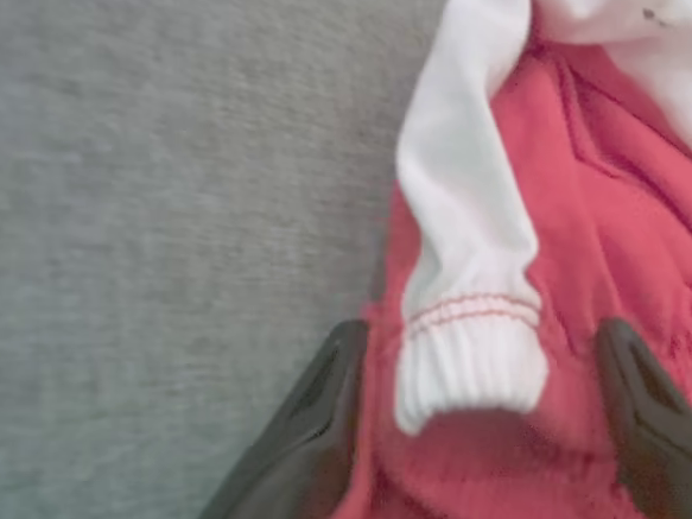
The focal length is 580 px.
Question: Say the depth of point 309,109. Report lengths in mm. No need to be exact.
Answer: ~132 mm

Question: What's the range from the camera to point 57,145? Report lengths in mm. No need to be exact.
Answer: ~102 mm

Question: quick q: point 78,321 farther from cam than point 532,70? Reply YES or NO.
Answer: NO

Question: Which is the more distant of point 281,25 and point 241,238?
Answer: point 281,25

Question: please estimate depth for point 102,227
Report lengths in mm. No need to be exact.
Answer: ~101 mm

